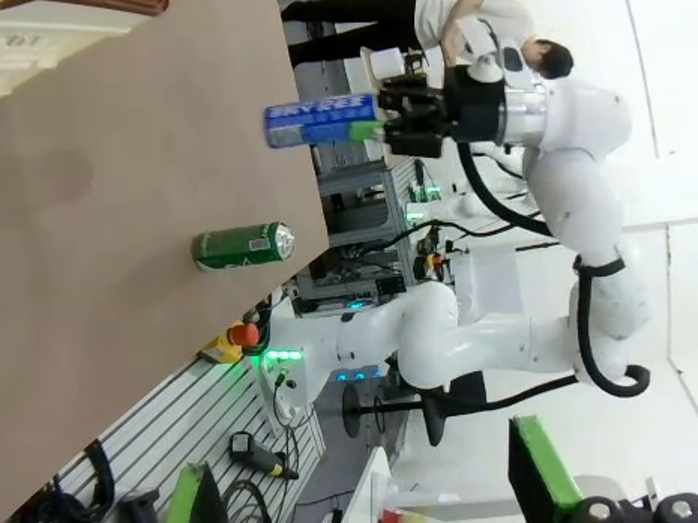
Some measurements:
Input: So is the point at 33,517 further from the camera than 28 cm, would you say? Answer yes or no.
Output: yes
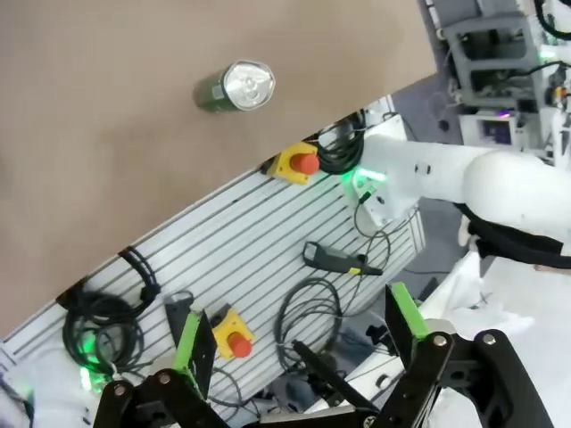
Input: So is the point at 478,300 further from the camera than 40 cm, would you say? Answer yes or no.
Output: yes
